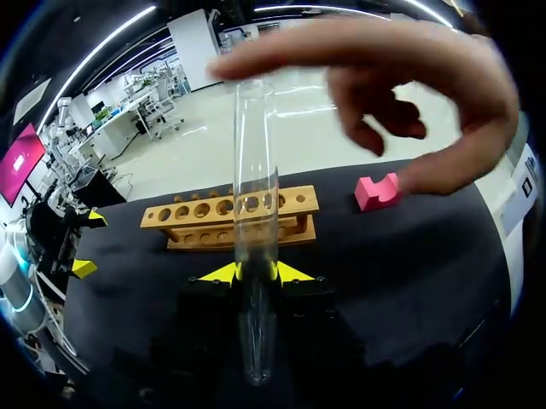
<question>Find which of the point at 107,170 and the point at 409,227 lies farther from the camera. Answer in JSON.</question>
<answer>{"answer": "point at 107,170"}</answer>
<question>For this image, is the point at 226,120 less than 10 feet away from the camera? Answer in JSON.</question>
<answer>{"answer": true}</answer>
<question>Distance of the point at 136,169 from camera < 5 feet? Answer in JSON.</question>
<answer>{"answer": false}</answer>
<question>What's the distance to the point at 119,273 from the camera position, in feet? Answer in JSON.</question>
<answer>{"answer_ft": 0.8}</answer>
